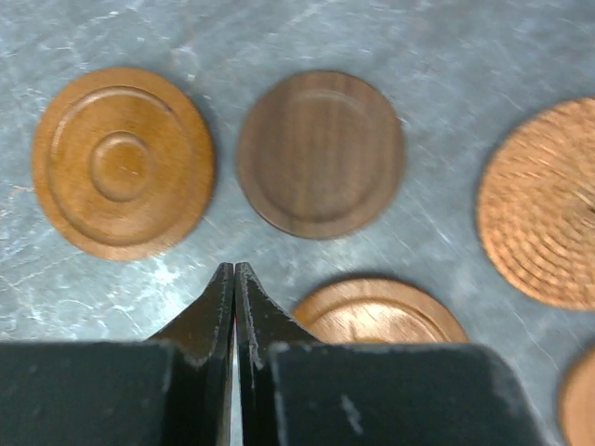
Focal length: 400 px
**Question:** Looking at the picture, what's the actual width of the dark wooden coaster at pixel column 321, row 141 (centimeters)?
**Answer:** Best guess: 8.8cm.

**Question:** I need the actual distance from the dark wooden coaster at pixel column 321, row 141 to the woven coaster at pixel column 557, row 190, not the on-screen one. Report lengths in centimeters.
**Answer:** approx 12.2cm

